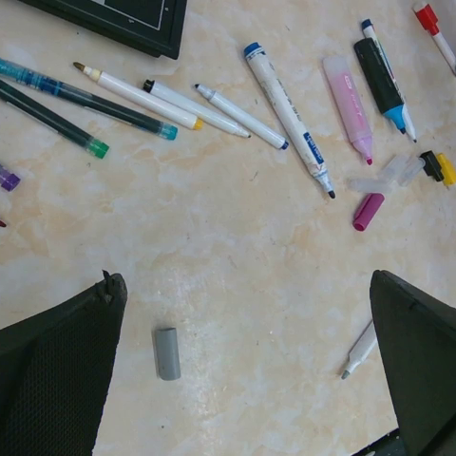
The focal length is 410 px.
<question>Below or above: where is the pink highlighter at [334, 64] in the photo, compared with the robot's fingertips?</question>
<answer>above</answer>
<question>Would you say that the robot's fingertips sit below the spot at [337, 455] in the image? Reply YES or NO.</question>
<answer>NO</answer>
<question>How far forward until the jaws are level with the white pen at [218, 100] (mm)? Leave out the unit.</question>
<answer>184</answer>
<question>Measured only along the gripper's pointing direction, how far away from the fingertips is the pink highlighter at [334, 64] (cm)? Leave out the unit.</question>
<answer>26.9</answer>
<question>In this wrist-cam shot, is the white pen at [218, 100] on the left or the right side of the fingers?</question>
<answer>left</answer>
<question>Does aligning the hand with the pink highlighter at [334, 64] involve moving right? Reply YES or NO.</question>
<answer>YES</answer>
